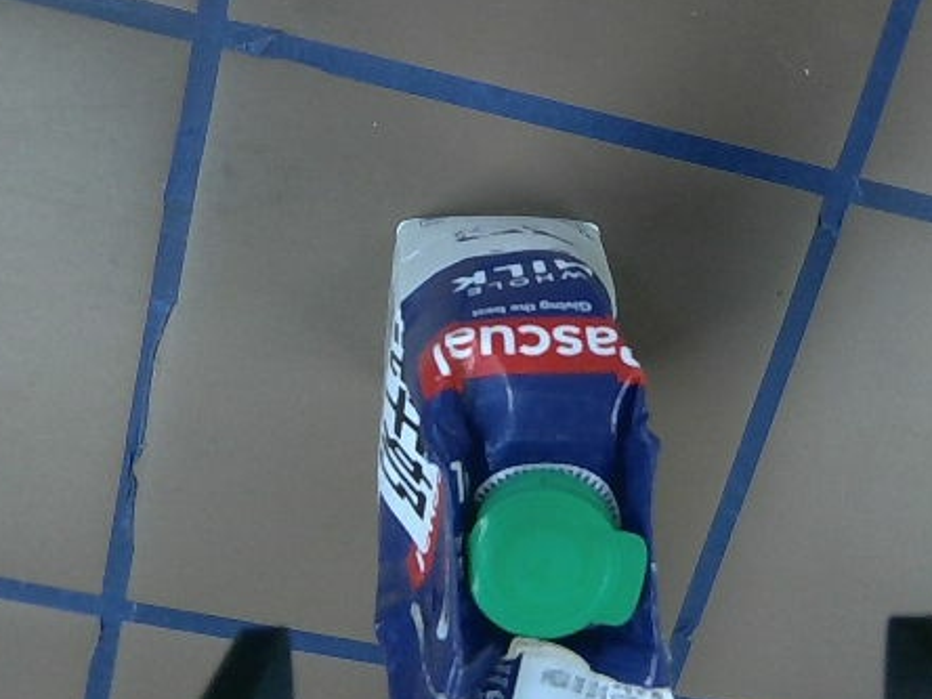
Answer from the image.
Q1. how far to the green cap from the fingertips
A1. From the fingertips, the distance to the green cap comes to 1.1 inches.

